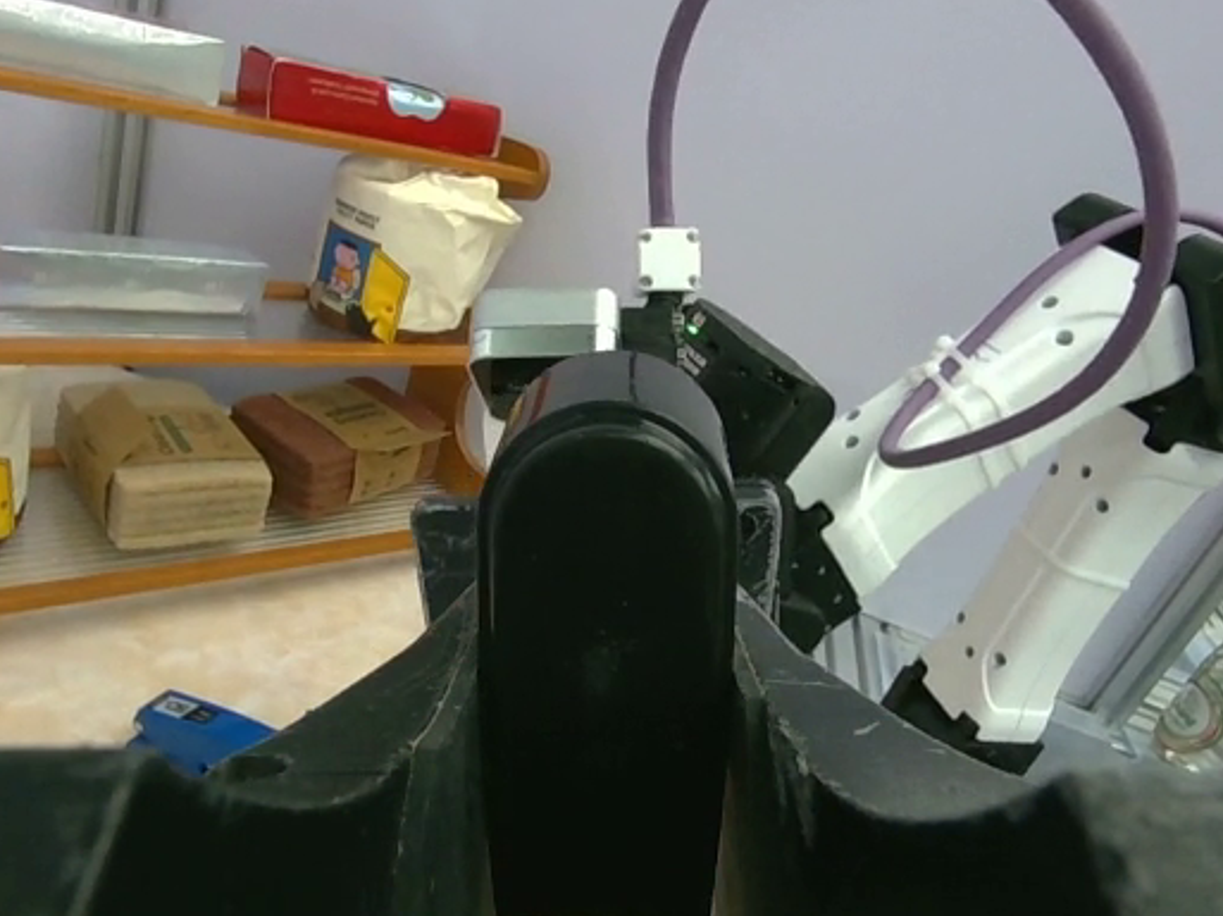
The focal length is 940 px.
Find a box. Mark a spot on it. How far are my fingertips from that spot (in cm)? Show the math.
Where the fingertips would meet: at (607, 594), depth ≈ 14.9 cm
Box: at (284, 89), depth ≈ 59.4 cm
Forward = object depth - fingertip depth = 59.4 - 14.9 = 44.5 cm
Right of the fingertips ≈ -20.4 cm
Down from the fingertips ≈ -26.6 cm
Distance = √(forward² + right² + down²) = √(44.5² + (-20.4)² + (-26.6)²) = 55.7 cm
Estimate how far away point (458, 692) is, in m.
0.097
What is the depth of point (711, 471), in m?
0.098
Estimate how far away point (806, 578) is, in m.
0.396
